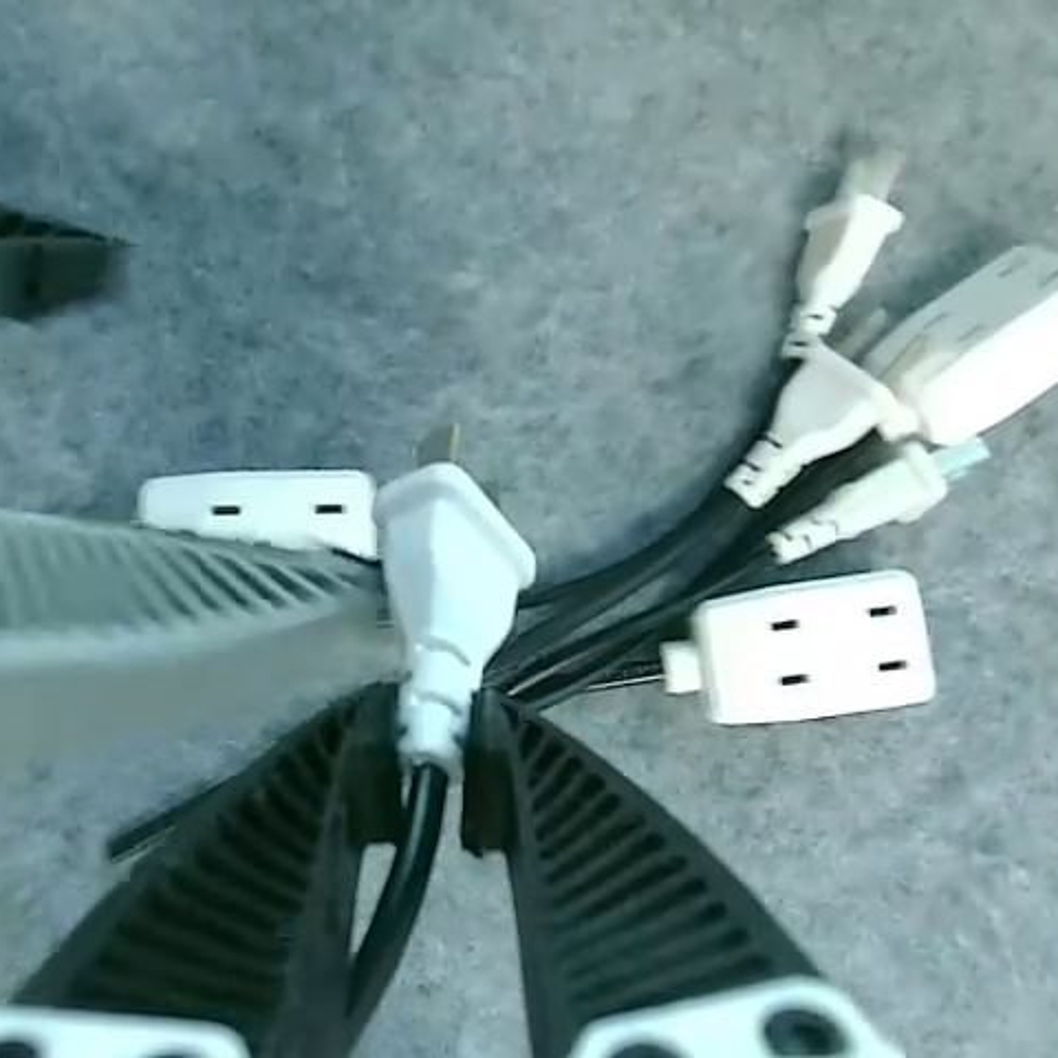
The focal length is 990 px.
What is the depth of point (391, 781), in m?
0.12
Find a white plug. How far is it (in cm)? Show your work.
Position in the image: (446, 569)
Edges: (393, 622), (513, 609)
Span in pixels = √((513 − 393)² + (622 − 609)²) = 121 px
True span ≈ 1.8 cm
Distance = focal length × true span ÷ span in pixels = 990 × 1.8 ÷ 121 = 14.7 cm
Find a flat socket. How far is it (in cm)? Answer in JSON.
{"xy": [258, 508], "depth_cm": 21.9}
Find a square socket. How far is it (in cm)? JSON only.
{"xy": [814, 646], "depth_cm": 21.9}
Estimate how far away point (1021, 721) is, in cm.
24.0
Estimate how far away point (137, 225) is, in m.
0.25
